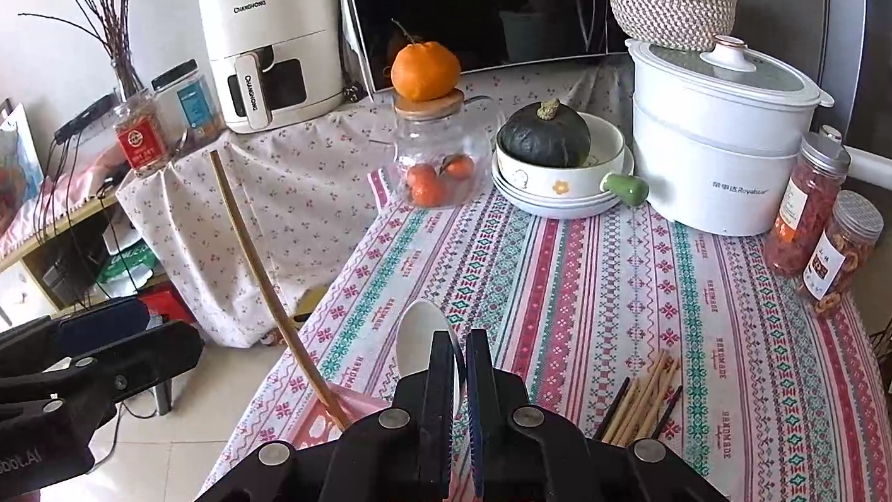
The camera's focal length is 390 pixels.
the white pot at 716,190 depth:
32.6 centimetres
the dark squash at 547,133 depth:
38.9 centimetres
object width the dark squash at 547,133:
10.1 centimetres
